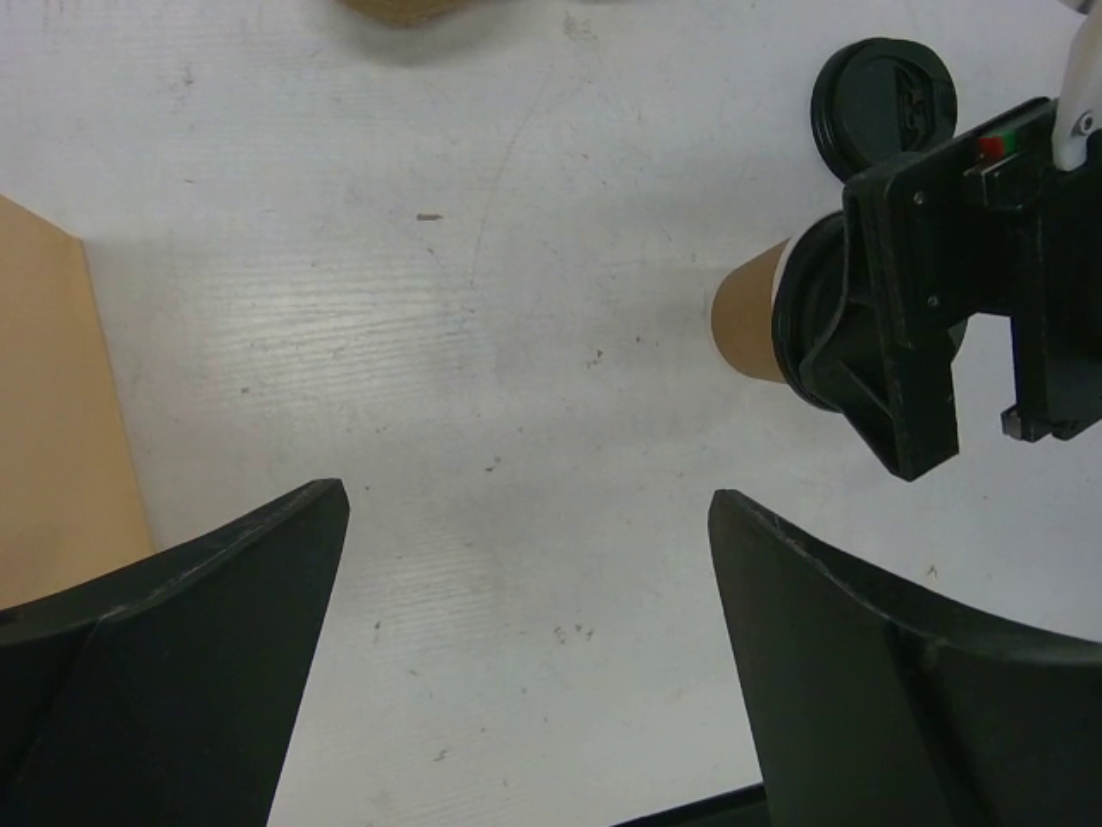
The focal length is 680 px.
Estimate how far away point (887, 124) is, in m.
0.39
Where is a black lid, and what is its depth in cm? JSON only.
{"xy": [885, 93], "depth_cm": 38.7}
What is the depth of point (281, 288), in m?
0.33
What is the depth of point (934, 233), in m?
0.18
